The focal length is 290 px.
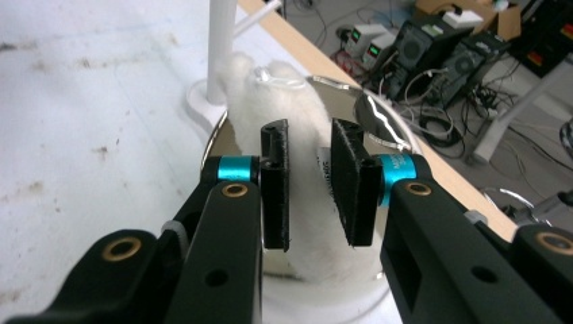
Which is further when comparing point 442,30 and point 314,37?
point 314,37

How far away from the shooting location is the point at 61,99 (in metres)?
0.265

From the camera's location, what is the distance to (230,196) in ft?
0.235

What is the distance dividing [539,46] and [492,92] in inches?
31.30

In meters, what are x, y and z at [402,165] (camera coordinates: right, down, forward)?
(0.034, 0.001, 0.087)

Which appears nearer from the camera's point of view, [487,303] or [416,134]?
[487,303]

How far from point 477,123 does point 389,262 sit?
5.928 ft

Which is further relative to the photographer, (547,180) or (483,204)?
(547,180)

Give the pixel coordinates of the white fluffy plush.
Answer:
[297,101]

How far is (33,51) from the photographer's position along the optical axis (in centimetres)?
29.3

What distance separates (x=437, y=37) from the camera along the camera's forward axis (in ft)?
4.140

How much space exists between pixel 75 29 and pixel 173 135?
0.639ft

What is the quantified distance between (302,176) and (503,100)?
6.653ft

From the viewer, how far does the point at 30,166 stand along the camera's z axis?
0.220 meters

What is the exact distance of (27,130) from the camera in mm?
239

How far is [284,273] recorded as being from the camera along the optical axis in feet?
0.640

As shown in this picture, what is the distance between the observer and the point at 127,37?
34.0 cm

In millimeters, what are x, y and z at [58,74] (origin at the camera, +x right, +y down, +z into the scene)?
(-220, -84, 282)
